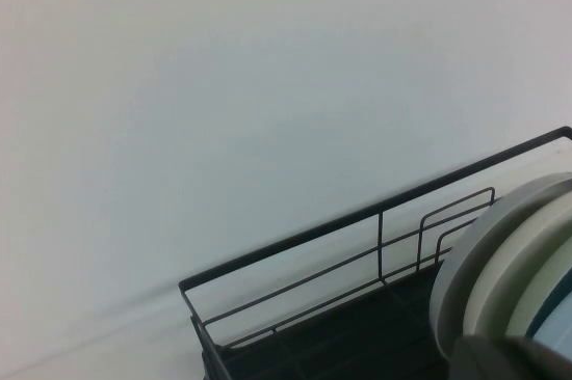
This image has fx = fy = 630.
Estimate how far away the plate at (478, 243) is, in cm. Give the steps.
Physical size ≈ 14.2 cm
Edges: (431, 324), (555, 174)
Apparent size = √((555 - 431)² + (324 - 174)²) = 195 px
Depth = focal length × physical size / apparent size = 630 × 14.2 / 195 = 45.9 cm
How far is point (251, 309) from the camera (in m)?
0.646
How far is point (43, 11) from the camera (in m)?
0.428
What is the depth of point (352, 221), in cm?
56.0
